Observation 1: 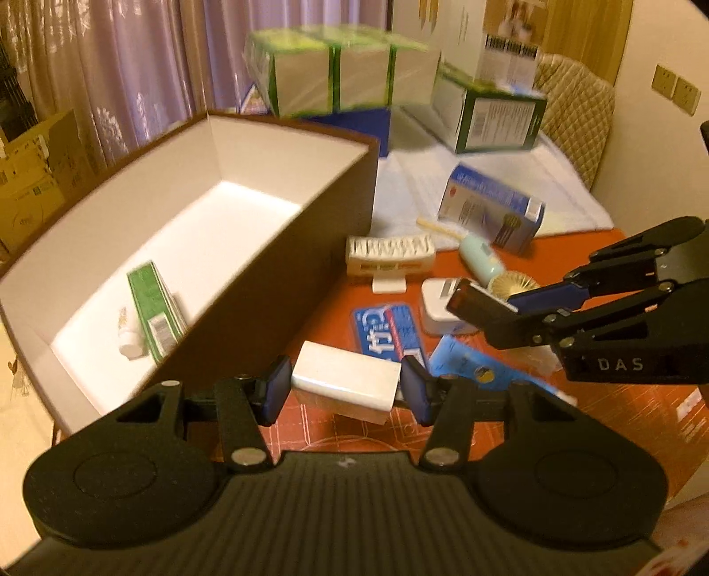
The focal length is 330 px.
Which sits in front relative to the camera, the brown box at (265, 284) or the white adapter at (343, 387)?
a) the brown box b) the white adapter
b)
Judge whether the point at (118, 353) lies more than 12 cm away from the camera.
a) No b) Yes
b)
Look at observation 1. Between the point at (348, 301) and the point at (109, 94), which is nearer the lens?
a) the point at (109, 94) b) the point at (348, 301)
b)
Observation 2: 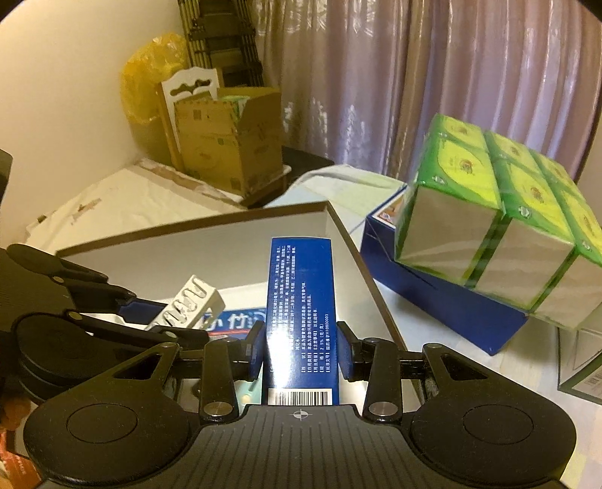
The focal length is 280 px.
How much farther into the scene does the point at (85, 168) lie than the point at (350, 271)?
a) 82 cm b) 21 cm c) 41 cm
a)
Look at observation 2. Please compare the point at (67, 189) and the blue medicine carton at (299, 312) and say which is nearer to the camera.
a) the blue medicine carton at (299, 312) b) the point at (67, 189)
a)
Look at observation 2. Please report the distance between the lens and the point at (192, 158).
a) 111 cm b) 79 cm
a)
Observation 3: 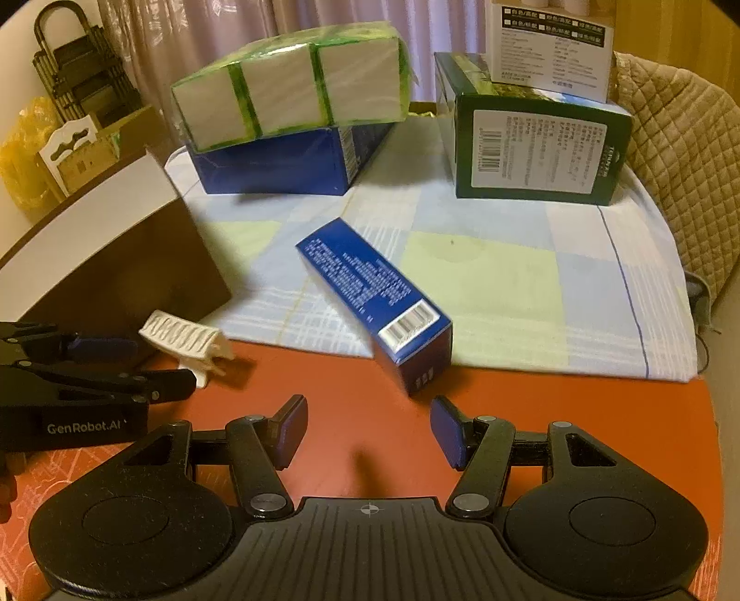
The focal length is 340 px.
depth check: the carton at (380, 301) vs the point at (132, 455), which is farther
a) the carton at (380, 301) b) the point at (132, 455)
a)
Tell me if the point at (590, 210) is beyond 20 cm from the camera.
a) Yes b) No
a)
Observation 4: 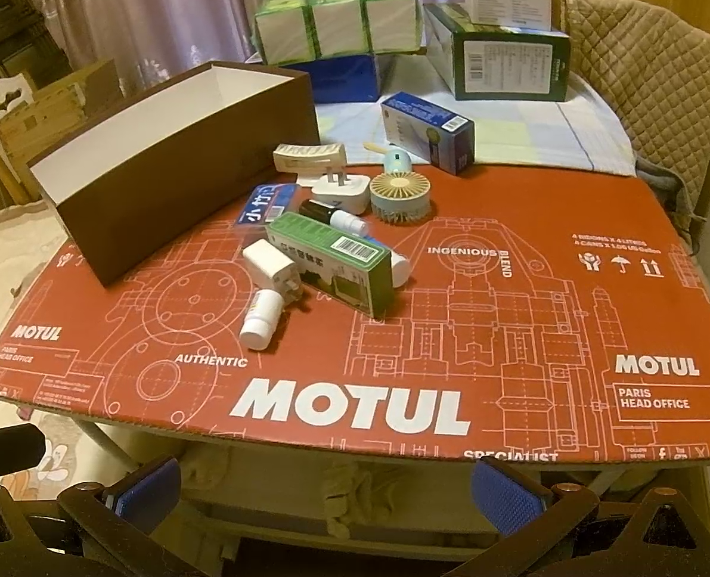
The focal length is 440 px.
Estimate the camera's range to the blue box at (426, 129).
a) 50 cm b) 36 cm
a)
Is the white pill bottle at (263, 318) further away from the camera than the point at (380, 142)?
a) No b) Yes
a)
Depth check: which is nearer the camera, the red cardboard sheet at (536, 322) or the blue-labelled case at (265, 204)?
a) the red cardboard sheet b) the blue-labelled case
a)
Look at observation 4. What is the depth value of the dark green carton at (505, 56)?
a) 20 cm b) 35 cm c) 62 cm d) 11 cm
c)
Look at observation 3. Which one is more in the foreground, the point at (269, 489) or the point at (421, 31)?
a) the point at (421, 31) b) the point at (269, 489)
b)
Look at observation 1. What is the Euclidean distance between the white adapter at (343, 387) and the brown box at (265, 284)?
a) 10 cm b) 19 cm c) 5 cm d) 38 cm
a)
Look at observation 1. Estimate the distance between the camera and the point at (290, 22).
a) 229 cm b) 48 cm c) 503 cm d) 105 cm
d)
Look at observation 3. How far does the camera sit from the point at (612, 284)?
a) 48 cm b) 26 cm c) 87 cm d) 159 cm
b)
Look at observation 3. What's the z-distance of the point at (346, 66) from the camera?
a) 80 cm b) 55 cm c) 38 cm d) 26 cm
d)
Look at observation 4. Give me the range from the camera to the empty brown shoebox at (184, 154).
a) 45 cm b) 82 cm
a)
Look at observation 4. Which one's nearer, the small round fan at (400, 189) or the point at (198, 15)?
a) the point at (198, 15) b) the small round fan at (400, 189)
b)
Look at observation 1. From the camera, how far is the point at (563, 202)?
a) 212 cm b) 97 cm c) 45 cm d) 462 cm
c)
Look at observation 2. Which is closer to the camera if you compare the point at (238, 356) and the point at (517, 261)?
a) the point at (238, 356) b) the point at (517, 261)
a)
